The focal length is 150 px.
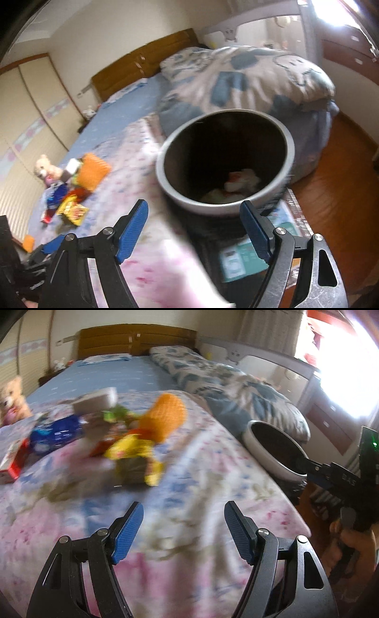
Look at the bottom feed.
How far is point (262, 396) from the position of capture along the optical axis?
18.77 inches

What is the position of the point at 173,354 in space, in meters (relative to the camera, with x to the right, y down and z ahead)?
(-0.110, -1.362, 1.403)

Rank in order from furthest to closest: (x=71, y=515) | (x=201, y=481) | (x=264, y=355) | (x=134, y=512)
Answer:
(x=264, y=355) > (x=201, y=481) > (x=71, y=515) > (x=134, y=512)

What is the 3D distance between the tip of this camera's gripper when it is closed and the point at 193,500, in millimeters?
44

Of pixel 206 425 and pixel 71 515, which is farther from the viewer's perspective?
pixel 206 425

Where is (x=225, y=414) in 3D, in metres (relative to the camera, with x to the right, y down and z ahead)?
(0.120, -0.144, 0.386)

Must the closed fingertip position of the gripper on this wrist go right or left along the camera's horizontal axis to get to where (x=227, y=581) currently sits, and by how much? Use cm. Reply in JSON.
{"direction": "right", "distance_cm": 4.5}

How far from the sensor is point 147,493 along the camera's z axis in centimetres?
16.7

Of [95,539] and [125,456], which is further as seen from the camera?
[125,456]

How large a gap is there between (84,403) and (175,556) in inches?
10.11

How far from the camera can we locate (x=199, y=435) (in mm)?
266

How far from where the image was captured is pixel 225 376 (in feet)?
2.24

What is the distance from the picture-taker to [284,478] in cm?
23.6

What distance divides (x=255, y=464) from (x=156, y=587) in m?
0.24

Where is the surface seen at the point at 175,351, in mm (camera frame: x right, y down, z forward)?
(-94, -1474, 1459)

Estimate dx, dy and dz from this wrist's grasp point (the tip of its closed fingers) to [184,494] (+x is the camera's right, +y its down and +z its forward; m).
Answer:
(0.003, 0.000, 0.046)

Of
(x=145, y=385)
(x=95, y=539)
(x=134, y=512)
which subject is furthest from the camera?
(x=145, y=385)

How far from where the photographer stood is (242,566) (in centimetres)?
12.0

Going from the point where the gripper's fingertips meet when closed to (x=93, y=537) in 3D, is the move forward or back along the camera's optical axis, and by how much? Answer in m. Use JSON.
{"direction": "back", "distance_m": 0.067}

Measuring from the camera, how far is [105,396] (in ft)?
0.64

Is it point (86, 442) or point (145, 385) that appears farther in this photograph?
point (145, 385)

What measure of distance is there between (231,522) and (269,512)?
0.12 meters

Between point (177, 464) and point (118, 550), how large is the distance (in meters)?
0.15

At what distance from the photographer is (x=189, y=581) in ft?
0.34

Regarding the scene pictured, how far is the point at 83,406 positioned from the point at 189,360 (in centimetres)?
138.2

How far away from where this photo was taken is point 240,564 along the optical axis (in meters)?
0.12

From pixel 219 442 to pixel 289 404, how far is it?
0.55 m
